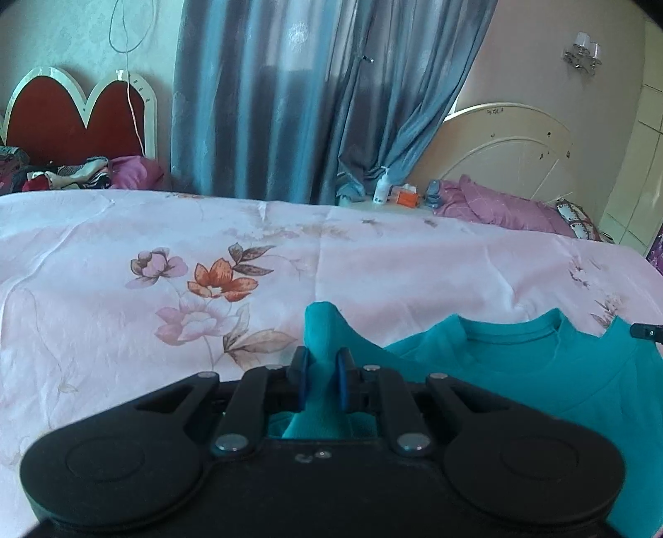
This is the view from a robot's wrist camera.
hey which is further back, pixel (200, 333) or the pump bottle at (381, 186)
the pump bottle at (381, 186)
At what distance from the camera does pixel (251, 44) appear?
97.3 cm
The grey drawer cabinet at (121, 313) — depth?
This photo doesn't show any grey drawer cabinet.
From the camera, how far is the teal shirt at (560, 373)?
22.4 cm
Estimate the distance between the camera and the cream headboard at (510, 141).
139.4 cm
What's the z-distance of the orange box at (405, 195) from the camera?
139.5 cm
Along the viewing direction, how far away is pixel (146, 227)?
28.3 cm
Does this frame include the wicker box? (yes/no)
no
